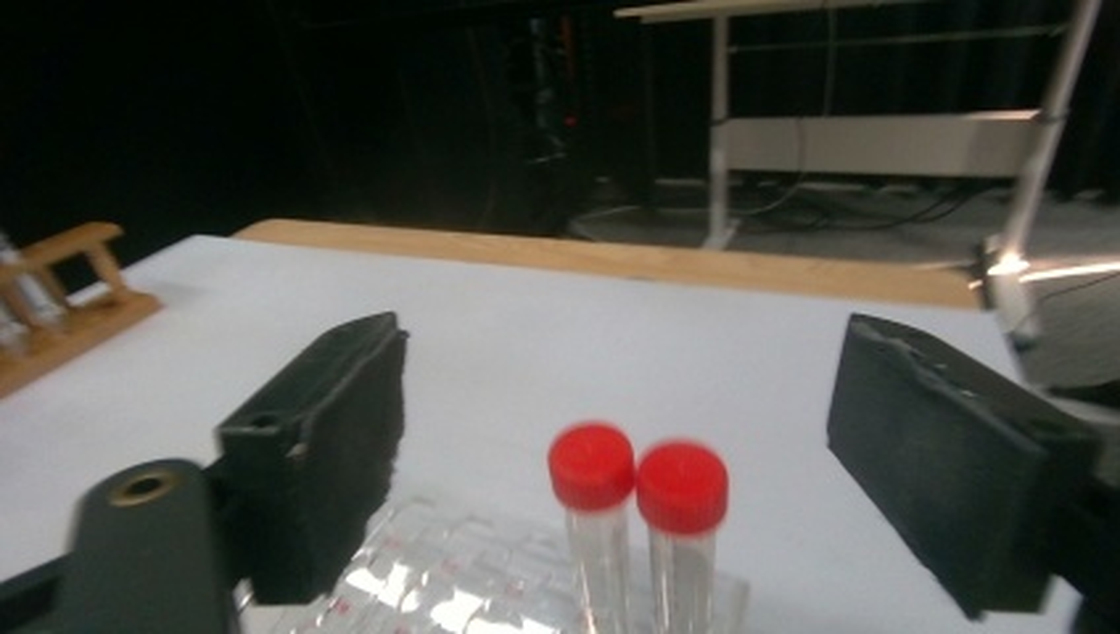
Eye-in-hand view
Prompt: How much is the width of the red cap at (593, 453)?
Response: 1.9 cm

